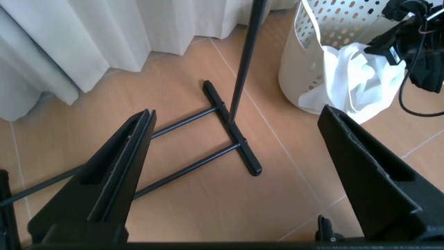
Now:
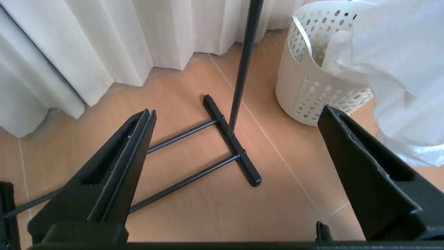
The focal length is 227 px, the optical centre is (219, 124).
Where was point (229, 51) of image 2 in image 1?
[231, 34]
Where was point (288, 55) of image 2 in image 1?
[293, 38]
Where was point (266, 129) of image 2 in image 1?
[267, 117]
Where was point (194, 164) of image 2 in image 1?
[193, 153]
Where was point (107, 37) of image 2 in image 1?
[100, 17]
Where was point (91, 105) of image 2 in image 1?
[85, 92]
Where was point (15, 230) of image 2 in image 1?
[12, 218]
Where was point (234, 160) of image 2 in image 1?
[235, 148]
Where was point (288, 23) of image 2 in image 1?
[293, 2]
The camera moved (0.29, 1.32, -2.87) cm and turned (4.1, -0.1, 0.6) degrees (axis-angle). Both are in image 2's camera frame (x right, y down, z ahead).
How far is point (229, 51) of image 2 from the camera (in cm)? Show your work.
Same point in image 1: (231, 34)
Lens distortion: small
Without the rotation = (231, 34) rotated by (-4.1, 0.1, -0.6) degrees = (230, 52)
Disparity in x = 230 − 229 = 1 px, too small to triangulate
Depth by eye ≈ 108.4 cm
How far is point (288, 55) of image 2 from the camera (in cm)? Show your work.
Same point in image 1: (293, 38)
Lens distortion: small
Without the rotation = (293, 38) rotated by (-4.1, 0.1, -0.6) degrees = (291, 55)
Disparity in x = 291 − 288 = 3 px, too small to triangulate
Depth by eye ≈ 72.5 cm
